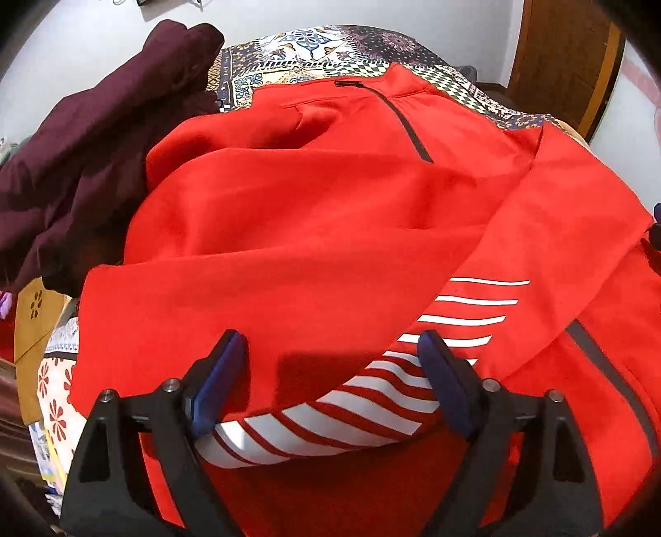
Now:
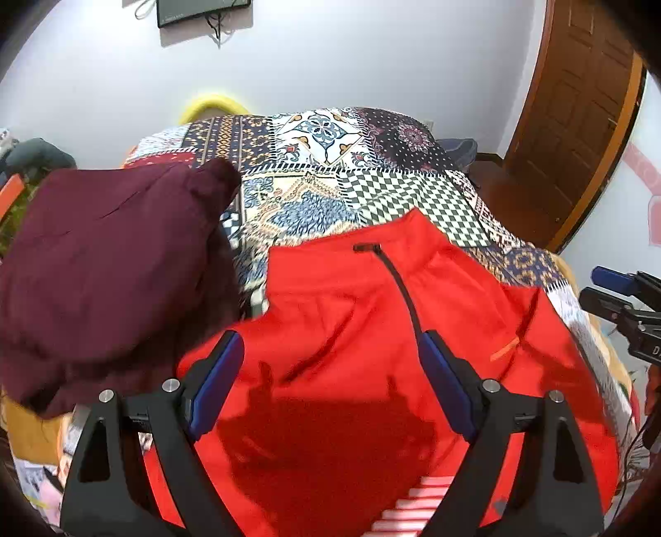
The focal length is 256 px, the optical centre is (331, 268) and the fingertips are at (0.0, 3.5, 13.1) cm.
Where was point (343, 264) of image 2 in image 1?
[325, 89]
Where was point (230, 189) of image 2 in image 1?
[213, 41]
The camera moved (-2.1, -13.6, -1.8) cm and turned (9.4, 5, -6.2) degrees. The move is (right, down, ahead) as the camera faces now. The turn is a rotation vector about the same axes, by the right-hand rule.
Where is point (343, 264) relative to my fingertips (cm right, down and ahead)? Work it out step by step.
In image 1: (325, 89)
Lens distortion: too large to triangulate
Estimated depth ≈ 25.0 cm
Right of the camera = (x − centre x) × depth / focal length = (343 − 331) × 25.0 / 256 = 1.2 cm
Down from the camera = (y − centre y) × depth / focal length = (264 − 268) × 25.0 / 256 = -0.4 cm
Offset = (right, down, depth) − fingertips = (1.2, -0.4, 25.0) − (0.0, 3.5, 13.1) = (1.2, -3.9, 11.9) cm
Would closing now pinch that exact spot? no
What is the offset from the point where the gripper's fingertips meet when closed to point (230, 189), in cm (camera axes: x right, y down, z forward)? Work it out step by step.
In image 1: (213, 41)
Lens distortion: too large to triangulate
Estimated depth ≈ 19.7 cm
Right of the camera ≈ -8.5 cm
Down from the camera ≈ -6.7 cm
Offset = (right, down, depth) − fingertips = (-8.5, -6.7, 19.7) − (0.0, 3.5, 13.1) = (-8.5, -10.2, 6.6) cm
Would closing now pinch that exact spot? no
